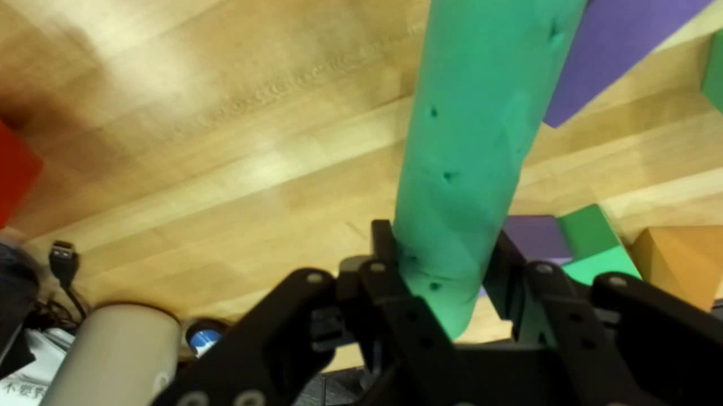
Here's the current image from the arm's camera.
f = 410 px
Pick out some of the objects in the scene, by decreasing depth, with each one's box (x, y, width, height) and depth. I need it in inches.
- white paper: [11, 330, 55, 55]; 14.4 in
- white cylindrical container: [41, 304, 140, 102]; 12.6 in
- black USB cable: [49, 241, 37, 80]; 11.6 in
- orange block: [630, 226, 93, 85]; 10.7 in
- purple block: [503, 215, 70, 51]; 10.5 in
- green block: [559, 205, 83, 80]; 10.2 in

